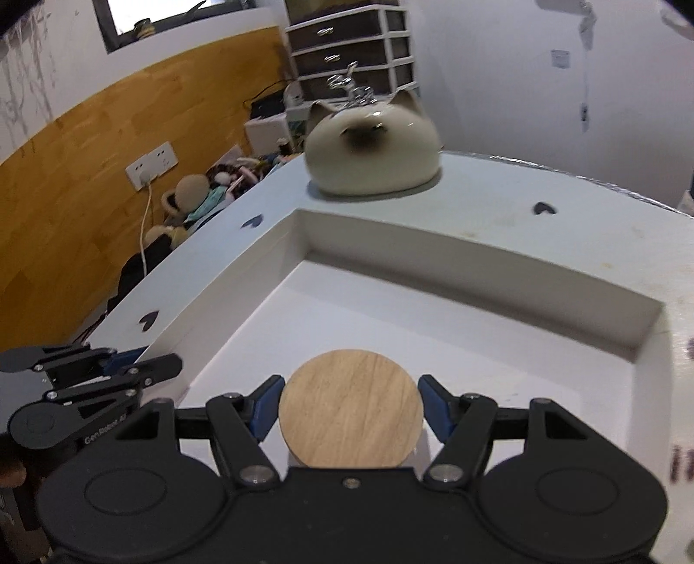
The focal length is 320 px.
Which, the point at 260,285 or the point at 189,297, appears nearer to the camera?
the point at 260,285

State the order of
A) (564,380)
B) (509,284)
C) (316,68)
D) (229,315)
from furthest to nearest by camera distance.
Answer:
(316,68) → (229,315) → (509,284) → (564,380)

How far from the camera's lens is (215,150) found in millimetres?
967

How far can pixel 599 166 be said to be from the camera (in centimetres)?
71.9

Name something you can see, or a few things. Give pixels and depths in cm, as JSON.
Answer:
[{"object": "round wooden disc", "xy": [350, 410], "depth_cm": 11.4}, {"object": "white tray", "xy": [498, 321], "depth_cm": 22.1}]

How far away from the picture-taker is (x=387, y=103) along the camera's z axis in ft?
1.077

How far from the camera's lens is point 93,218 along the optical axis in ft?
2.266

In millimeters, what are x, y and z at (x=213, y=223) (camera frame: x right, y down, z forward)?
(-204, -112, 429)

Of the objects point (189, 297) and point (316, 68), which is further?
point (316, 68)

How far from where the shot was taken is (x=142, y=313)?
321 mm

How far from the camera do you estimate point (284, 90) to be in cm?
105.2

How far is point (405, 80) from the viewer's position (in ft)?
2.695

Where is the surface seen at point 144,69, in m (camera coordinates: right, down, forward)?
(-0.639, -0.705, 0.631)

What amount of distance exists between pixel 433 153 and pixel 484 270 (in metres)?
0.210

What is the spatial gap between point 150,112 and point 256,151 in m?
0.436

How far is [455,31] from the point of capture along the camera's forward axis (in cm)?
68.9

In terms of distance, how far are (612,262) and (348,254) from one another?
25.9cm

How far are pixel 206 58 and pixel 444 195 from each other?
101.9 cm
